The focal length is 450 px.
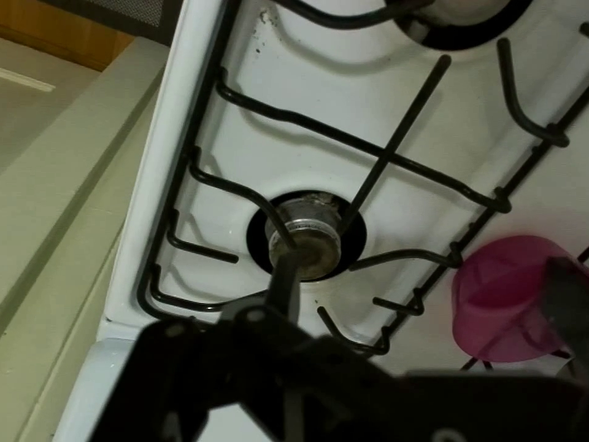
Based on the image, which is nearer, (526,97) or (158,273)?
(526,97)

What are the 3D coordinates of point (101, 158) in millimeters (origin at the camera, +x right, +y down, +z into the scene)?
(-293, -96, 717)

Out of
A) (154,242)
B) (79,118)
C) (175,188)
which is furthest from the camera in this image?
(79,118)

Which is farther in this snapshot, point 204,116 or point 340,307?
point 340,307

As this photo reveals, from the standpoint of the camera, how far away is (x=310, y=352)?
0.304 ft

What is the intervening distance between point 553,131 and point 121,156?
666mm

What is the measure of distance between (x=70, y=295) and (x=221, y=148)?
31.0 cm

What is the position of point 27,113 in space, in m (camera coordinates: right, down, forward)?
(-0.536, -0.218, 0.965)

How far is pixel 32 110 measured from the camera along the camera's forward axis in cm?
97.8

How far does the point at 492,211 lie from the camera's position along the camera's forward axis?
13.30 inches

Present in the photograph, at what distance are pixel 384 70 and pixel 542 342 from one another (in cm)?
28.0

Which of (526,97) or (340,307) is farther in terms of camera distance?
(340,307)

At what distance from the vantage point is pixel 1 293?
0.480m

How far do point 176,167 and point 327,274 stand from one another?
16.7 centimetres

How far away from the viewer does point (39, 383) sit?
44.1cm

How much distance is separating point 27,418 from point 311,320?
0.858ft

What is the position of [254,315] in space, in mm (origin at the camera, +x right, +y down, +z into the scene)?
(-10, 24, 115)

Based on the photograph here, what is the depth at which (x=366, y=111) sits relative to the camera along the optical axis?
31.3 centimetres

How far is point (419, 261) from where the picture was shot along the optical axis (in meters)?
0.393

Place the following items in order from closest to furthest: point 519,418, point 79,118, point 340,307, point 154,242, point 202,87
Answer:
point 519,418
point 202,87
point 154,242
point 340,307
point 79,118

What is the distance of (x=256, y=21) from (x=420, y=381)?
244 millimetres

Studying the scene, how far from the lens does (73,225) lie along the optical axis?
2.002ft

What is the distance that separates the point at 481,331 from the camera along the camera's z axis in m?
0.372
